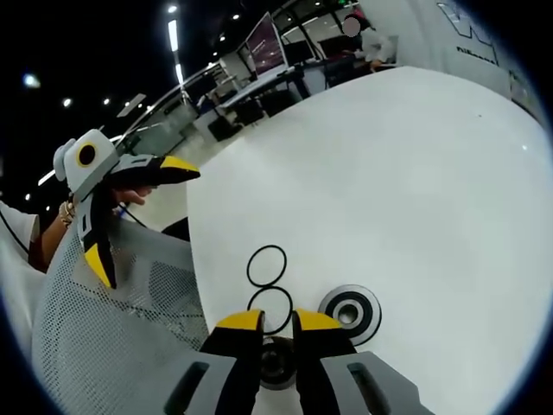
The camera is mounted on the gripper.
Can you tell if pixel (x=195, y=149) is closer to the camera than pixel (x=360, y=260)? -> No
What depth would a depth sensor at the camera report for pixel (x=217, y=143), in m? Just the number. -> 3.20
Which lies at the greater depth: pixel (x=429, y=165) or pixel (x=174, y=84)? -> pixel (x=174, y=84)
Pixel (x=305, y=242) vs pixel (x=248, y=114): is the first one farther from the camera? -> No
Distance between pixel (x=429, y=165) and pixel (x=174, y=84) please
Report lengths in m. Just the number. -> 5.56
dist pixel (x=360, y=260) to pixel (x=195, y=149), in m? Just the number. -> 4.43
